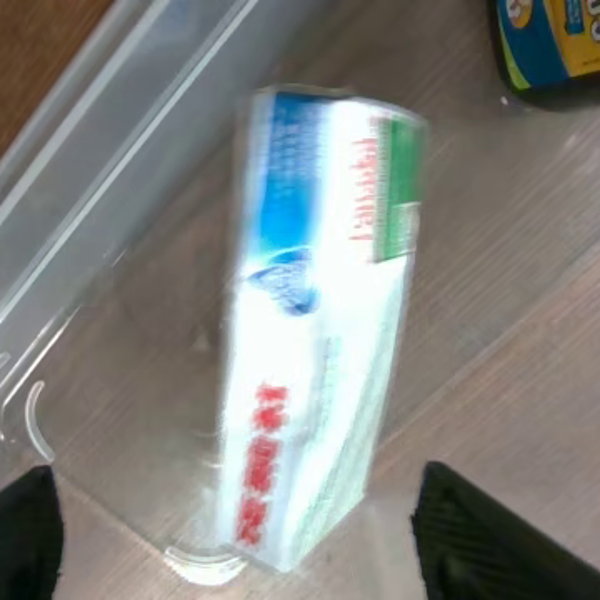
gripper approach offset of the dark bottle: 0.057m
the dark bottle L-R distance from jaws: right: 0.075m
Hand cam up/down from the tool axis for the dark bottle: up
